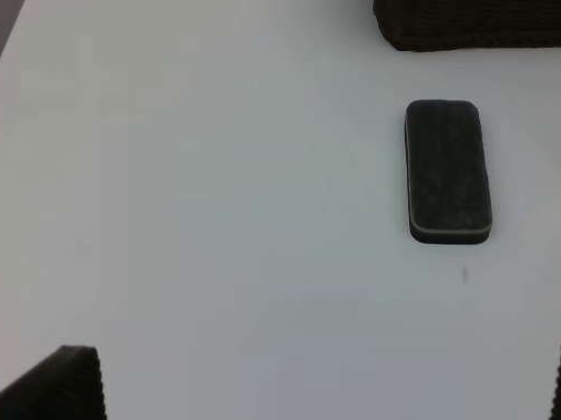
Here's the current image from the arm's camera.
[request] From the camera's point of view, which is nearer: the spot at (59,100) or the spot at (475,280)?
[reply] The spot at (475,280).
[request] Find out if the spot at (365,318) is farther than 10 in from the camera
(yes/no)
[reply] Yes.
[request] What is the distance between the spot at (475,280) and the spot at (59,100), measured point to point in inches?
[reply] 12.8 in.
